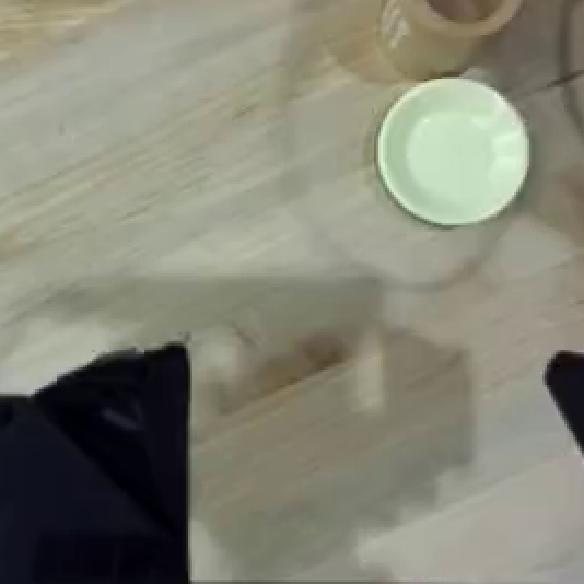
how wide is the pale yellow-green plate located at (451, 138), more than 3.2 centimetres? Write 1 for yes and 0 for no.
1
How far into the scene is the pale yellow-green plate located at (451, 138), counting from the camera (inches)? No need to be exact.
17 inches
